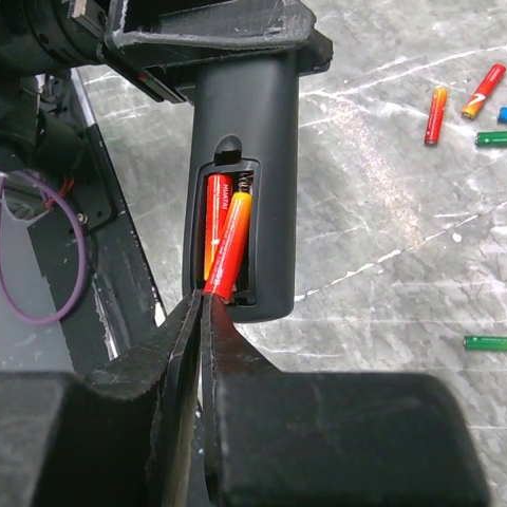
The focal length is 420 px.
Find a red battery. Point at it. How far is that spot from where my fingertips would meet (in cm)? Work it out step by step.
Where the fingertips would meet: pixel (201, 302), depth: about 14.9 cm
Red battery: pixel (437, 106), depth: about 32.9 cm
Ahead = object depth - fingertip depth = 32.9 - 14.9 = 18.0 cm
Right of the fingertips: about 18.2 cm
Down from the fingertips: about -13.4 cm
Distance = sqrt(ahead^2 + right^2 + down^2) = sqrt(18.0^2 + 18.2^2 + (-13.4)^2) = 28.9 cm
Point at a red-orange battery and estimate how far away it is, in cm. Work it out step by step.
Pixel: (475, 102)
Edge pixels: (466, 117), (501, 66)
Size in pixels = sqrt((501 - 466)^2 + (117 - 66)^2) = 62 px
True size: about 4.5 cm
Distance = focal length * true size / size in pixels = 420 * 4.5 / 62 = 30.5 cm
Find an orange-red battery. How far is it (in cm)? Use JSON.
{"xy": [226, 264], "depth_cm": 15.5}
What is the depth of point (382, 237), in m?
0.340
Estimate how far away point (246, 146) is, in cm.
16.4
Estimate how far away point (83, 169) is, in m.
0.456
